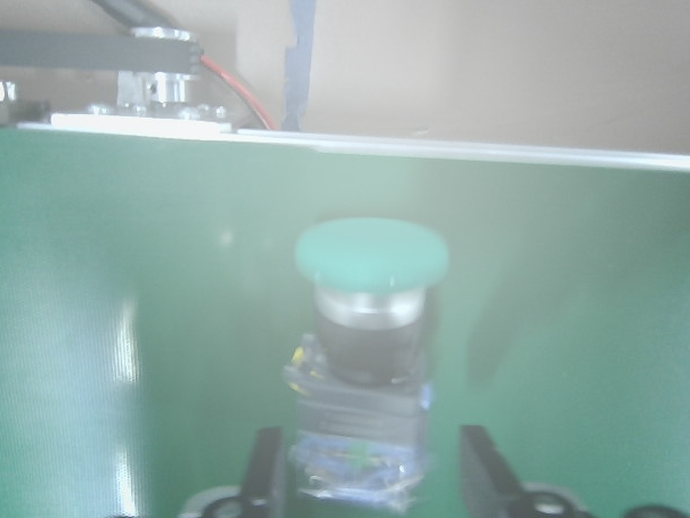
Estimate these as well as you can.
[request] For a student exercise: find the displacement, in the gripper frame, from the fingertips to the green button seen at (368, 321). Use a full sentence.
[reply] The gripper-frame move from the fingertips to the green button seen at (368, 321) is 0.2 centimeters to the left, 4.5 centimeters up and 1.5 centimeters back.
